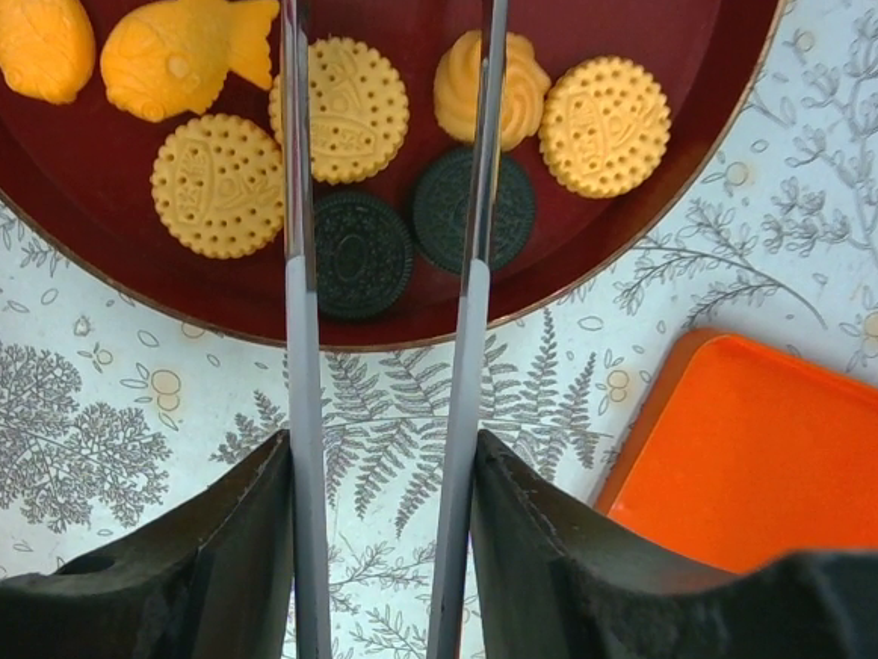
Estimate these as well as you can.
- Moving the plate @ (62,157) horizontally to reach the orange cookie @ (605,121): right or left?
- Right.
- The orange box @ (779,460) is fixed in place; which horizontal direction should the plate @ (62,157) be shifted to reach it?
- Right.
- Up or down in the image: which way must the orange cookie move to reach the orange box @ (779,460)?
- Down.
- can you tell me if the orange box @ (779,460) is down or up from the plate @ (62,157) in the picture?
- Down.
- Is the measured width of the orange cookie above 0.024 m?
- Yes.
